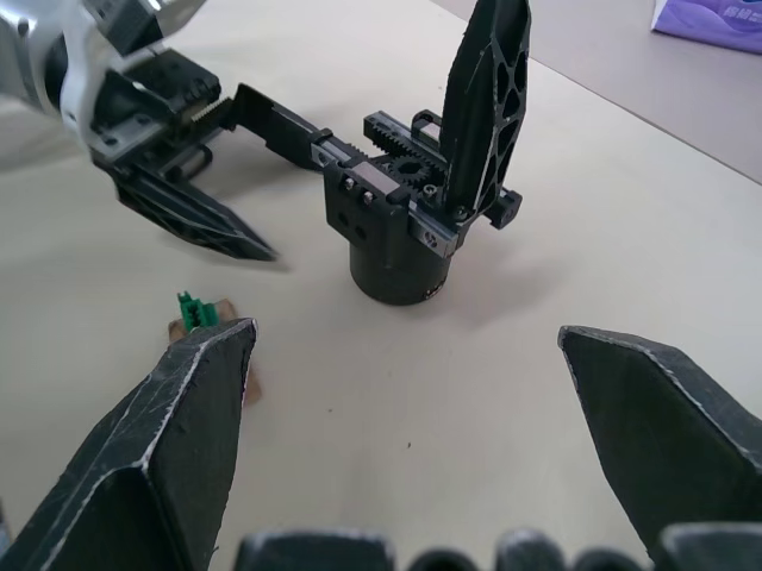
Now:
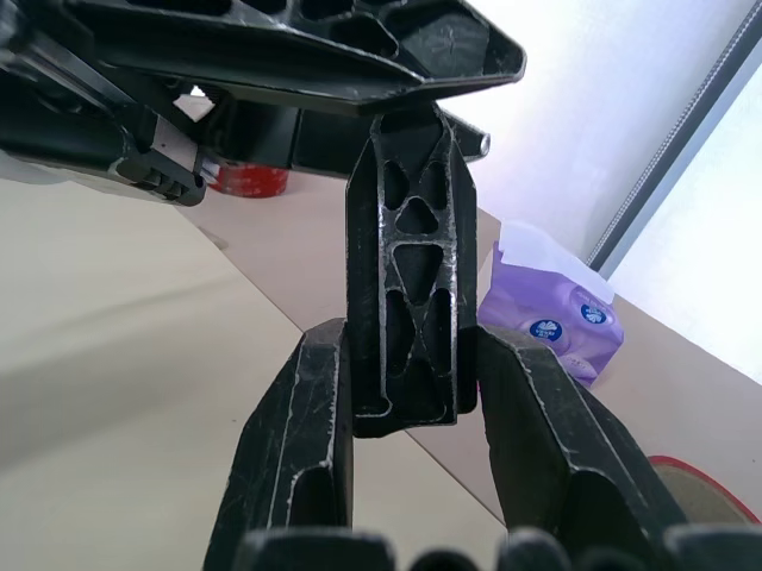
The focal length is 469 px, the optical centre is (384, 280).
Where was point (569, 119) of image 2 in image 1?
out of view
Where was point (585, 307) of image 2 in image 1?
out of view
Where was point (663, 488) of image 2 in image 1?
on the gripper
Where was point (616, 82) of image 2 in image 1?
out of view
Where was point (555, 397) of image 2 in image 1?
on the gripper
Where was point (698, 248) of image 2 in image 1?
out of view
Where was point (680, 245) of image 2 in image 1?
out of view
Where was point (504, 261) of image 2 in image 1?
out of view
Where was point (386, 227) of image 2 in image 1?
moved
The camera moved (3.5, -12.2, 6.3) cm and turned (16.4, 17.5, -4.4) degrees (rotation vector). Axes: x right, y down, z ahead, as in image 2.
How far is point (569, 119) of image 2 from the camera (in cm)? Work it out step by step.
Same point in image 1: out of view, so can't triangulate
Estimated depth: about 81.9 cm
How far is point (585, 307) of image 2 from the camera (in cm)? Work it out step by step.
Same point in image 1: out of view, so can't triangulate
Estimated depth: about 40.2 cm
